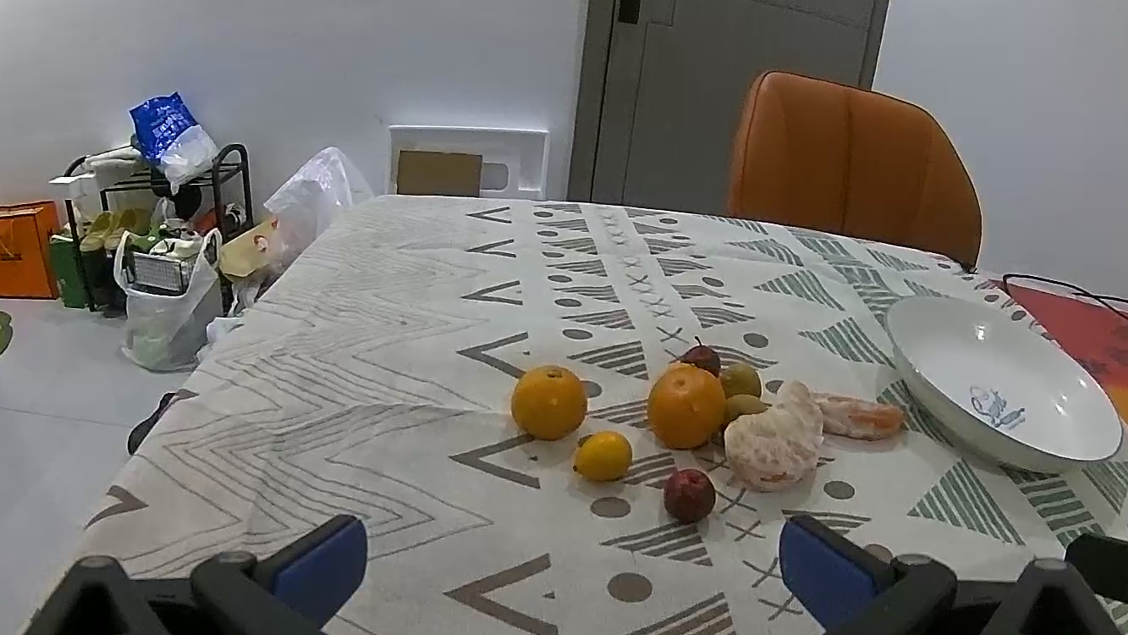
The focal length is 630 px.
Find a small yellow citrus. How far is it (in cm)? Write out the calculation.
Position in the image: (603, 456)
Opposite edges: (575, 455), (632, 455)
Apparent size = 632 − 575 = 57 px
Actual size ≈ 2.8 cm
Depth = focal length × actual size ÷ apparent size = 630 × 2.8 ÷ 57 = 30.9 cm
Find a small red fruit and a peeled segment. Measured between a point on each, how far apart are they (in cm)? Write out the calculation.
Small red fruit: at (688, 494), depth ≈ 28.6 cm
Peeled segment: at (773, 449), depth ≈ 30.5 cm
Gap across the image ≈ 5.0 cm
Depth gap = 30.5 − 28.6 = 1.9 cm
Straight-line distance = √(gap across the image² + depth gap²) = √(5.0² + 1.9²) = 5.3 cm
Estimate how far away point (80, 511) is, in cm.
106.0
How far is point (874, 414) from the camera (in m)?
0.351
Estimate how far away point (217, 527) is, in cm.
24.6
